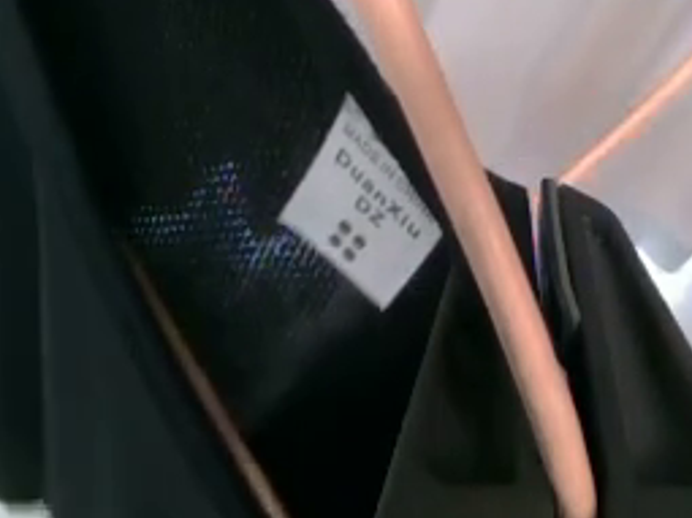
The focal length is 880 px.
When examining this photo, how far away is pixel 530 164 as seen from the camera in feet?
4.00

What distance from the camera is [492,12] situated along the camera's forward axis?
0.93m

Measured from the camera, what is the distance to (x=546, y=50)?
99.4 centimetres

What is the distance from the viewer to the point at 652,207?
126.0 cm

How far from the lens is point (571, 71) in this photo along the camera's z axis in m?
1.02

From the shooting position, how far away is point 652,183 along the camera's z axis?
1.21 meters

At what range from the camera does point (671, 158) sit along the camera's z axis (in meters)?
1.17
